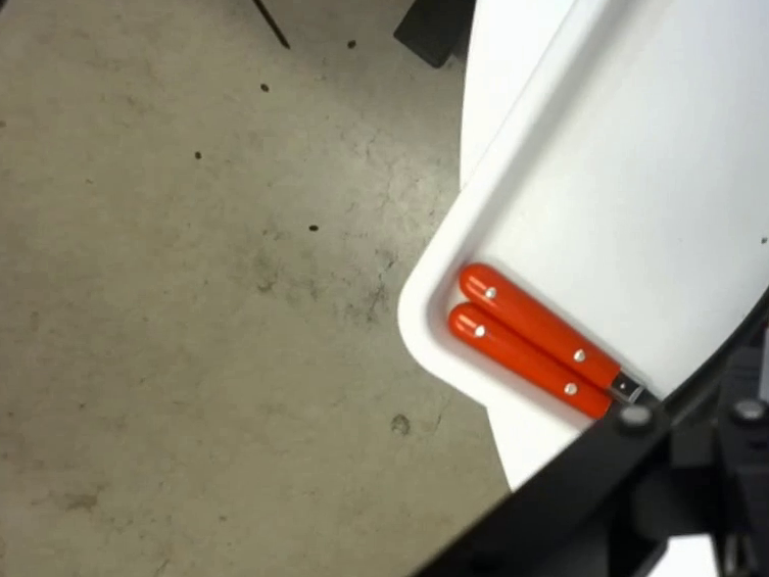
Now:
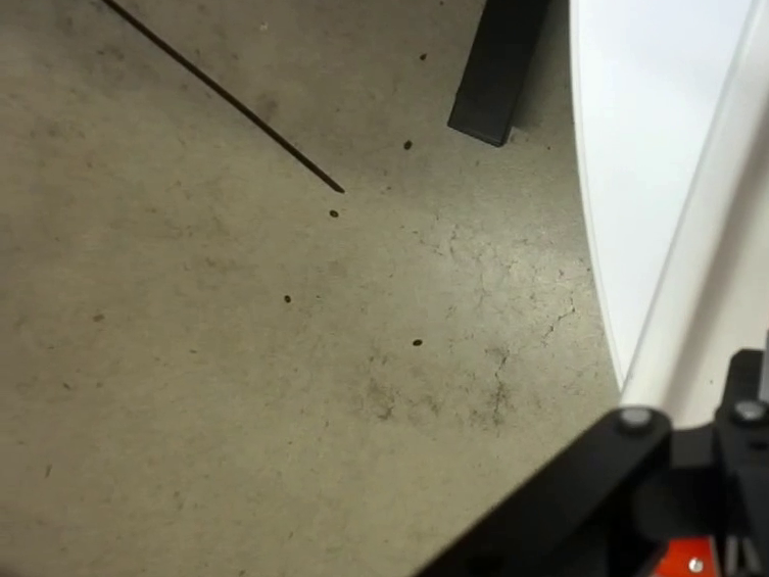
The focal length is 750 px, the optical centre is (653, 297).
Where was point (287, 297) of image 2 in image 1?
[198, 154]
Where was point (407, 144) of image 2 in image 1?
[351, 43]
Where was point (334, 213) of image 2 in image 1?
[265, 87]
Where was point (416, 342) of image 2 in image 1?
[312, 227]
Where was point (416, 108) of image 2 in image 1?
[367, 12]
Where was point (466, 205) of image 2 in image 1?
[392, 114]
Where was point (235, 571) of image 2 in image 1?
[75, 402]
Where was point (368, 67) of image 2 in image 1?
out of view
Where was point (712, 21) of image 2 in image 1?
out of view
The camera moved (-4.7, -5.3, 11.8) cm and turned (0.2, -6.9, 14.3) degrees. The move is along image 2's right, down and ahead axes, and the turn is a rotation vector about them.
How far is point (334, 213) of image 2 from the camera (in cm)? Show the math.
Same point in image 1: (265, 87)
Lens distortion: small
Without the rotation = (265, 87) rotated by (-0.2, 6.9, -14.3) degrees = (336, 187)
Parallax in y = 187 - 213 = -26 px
Pixels from centre = 187 - 297 = -110 px
Depth = (focal length * move down - pixels from centre * move ahead) / parallax = (750 * (-5.3) - (-110) * 11.8) / (-26) = (-3975 - (-1298)) / (-26) = -2677 / (-26) = 103.0 cm
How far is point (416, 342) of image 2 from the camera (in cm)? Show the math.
Same point in image 1: (312, 227)
Lens distortion: small
Without the rotation = (312, 227) rotated by (-0.2, 6.9, -14.3) degrees = (409, 304)
Parallax in y = 304 - 342 = -38 px
Pixels from centre = 304 - 297 = 7 px
Depth = (focal length * move down - pixels from centre * move ahead) / parallax = (750 * (-5.3) - 7 * 11.8) / (-38) = (-3975 - 82.6) / (-38) = -4057.6 / (-38) = 106.8 cm
